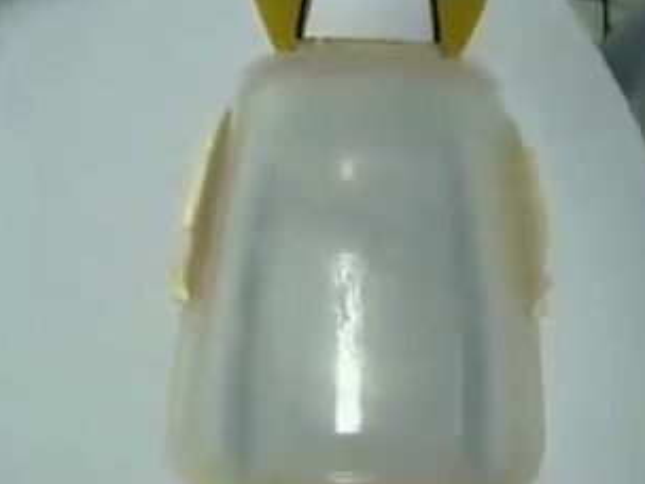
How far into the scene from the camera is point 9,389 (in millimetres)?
191

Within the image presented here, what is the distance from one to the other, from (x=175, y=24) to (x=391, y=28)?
0.169 m

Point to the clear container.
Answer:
(357,300)

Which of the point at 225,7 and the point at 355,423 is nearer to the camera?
the point at 355,423

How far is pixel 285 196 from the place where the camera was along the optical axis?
200mm

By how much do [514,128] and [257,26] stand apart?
19.5 centimetres

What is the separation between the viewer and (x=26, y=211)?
0.244 meters

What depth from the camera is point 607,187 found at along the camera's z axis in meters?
0.229

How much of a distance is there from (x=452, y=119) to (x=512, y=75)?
105mm

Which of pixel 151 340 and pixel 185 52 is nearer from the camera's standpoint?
pixel 151 340

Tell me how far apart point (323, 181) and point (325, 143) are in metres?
0.020

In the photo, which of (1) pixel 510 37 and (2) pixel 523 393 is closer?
(2) pixel 523 393

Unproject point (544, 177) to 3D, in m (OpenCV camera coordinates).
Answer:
(0.125, -0.040, 0.233)

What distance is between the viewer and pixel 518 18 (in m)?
0.310

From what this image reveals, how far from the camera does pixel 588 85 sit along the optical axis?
0.271 meters

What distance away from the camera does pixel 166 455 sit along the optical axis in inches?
6.85

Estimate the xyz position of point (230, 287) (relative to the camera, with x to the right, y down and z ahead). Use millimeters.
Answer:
(-38, 18, 182)

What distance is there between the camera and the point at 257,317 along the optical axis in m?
0.179
